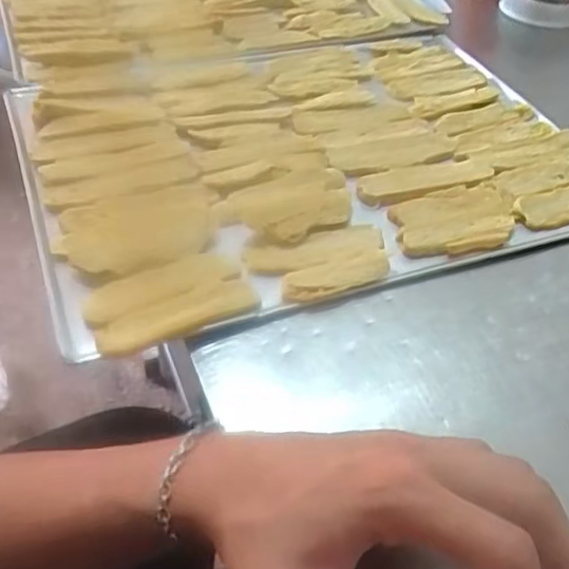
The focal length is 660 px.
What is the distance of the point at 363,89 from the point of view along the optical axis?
23.91 inches

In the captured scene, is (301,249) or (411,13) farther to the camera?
(411,13)

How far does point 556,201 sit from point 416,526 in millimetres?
344

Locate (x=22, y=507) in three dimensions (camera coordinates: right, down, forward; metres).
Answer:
(-0.128, 0.109, 0.330)

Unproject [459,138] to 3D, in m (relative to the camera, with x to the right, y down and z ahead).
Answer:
(0.152, -0.126, 0.569)

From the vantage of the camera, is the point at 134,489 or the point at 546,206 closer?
the point at 134,489

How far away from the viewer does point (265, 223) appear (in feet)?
1.53

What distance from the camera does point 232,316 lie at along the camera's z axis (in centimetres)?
40.9

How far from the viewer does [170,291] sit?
0.41 meters

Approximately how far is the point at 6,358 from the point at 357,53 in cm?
91.5

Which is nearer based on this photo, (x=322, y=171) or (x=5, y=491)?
(x=5, y=491)

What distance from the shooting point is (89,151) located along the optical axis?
0.52 metres

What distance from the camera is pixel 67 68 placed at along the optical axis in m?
0.60

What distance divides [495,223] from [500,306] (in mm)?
81

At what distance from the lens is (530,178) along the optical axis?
20.84 inches

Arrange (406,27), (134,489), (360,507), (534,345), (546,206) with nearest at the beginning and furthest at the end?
(360,507) → (134,489) → (534,345) → (546,206) → (406,27)

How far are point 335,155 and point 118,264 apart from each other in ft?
0.66

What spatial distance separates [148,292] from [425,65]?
0.39 m

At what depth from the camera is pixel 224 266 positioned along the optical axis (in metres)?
0.44

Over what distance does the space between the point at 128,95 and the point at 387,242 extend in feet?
0.90

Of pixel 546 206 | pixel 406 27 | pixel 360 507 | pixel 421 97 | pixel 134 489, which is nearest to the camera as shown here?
pixel 360 507

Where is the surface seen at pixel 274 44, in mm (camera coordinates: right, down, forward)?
(-9, -240, 658)

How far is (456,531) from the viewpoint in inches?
9.86
